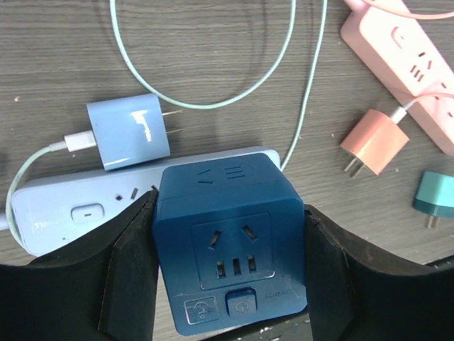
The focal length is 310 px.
- From the camera's view, which side of the light blue charger at pixel (126,118) faces away from the pink power strip at pixel (385,37), left or right, so a sideways reach there won't hit the pink power strip at pixel (385,37)?
= left
- Scrolling through this picture from its upper end, which of the light blue charger at pixel (126,118) or the pink power strip at pixel (385,37) do you come across first?
= the pink power strip
- Taking image rows numbered from the top, is the row of the pink power strip at pixel (385,37) minus the row of the light blue charger at pixel (126,118) positive or negative?
= negative
- Tapping the light blue charger at pixel (126,118) on its right side as the camera sees it: will that move the light blue charger at pixel (126,118) away from the dark blue socket cube at pixel (228,224)?
= yes
